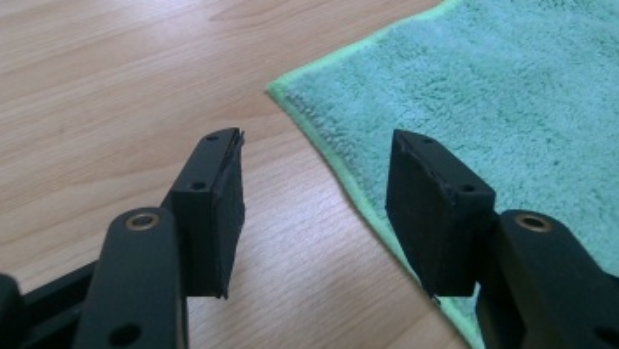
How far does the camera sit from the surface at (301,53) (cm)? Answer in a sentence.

In camera coordinates, the surface at (301,53) has a depth of 17.9 centimetres.

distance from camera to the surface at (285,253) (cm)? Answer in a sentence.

The surface at (285,253) sits 13.4 centimetres from the camera.

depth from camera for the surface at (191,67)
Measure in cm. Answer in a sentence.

The distance from the camera to the surface at (191,67) is 16.7 centimetres.

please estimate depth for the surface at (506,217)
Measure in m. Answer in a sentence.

From the viewpoint of this photo, the surface at (506,217) is 0.076 metres away.

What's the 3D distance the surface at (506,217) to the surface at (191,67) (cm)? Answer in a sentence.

In the real scene, the surface at (506,217) and the surface at (191,67) are separated by 14.1 centimetres, point to point.

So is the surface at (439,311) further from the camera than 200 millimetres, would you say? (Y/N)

N

